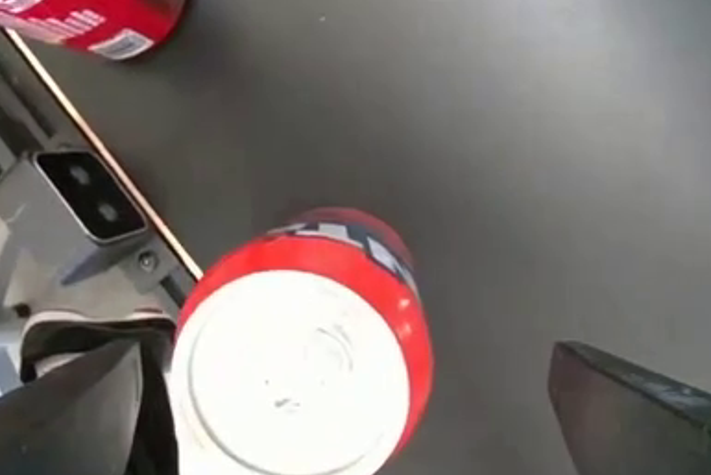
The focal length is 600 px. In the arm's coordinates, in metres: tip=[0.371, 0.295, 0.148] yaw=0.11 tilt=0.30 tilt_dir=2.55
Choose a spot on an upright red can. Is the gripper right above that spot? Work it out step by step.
Upright red can: at (309, 365)
Going straight down, the gripper lands at: (359, 341)
Offset right in the image ≈ -0.011 m
Offset up in the image ≈ -0.006 m
Image right, in the arm's axes = (cos(yaw), sin(yaw)) = (cos(0.11), sin(0.11)) = (0.994, 0.110)
Image up, in the arm's axes = (-sin(yaw), cos(yaw)) = (-0.110, 0.994)
Move = offset right · image right + offset up · image up = -0.011 · (0.994, 0.110) + (-0.006) · (-0.110, 0.994) = (-0.010, -0.007) m
Target = tip + move = (0.371, 0.295) + (-0.010, -0.007) = (0.361, 0.288) m
Distance to move = √((-0.010)² + (-0.007)²) = 0.012 m
Lined up (within 0.02 m)? 0.012 < 0.02, so yes
